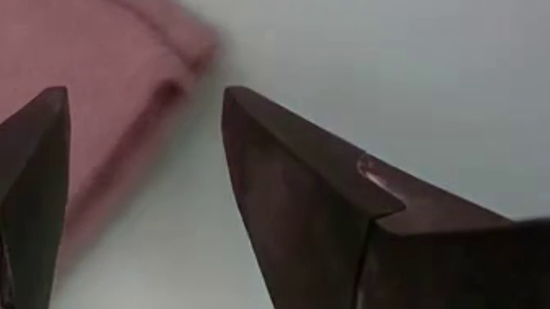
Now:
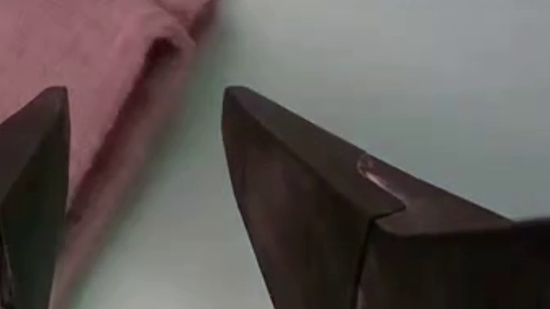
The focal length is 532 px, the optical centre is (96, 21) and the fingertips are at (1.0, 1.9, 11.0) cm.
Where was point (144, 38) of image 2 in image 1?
[148, 66]
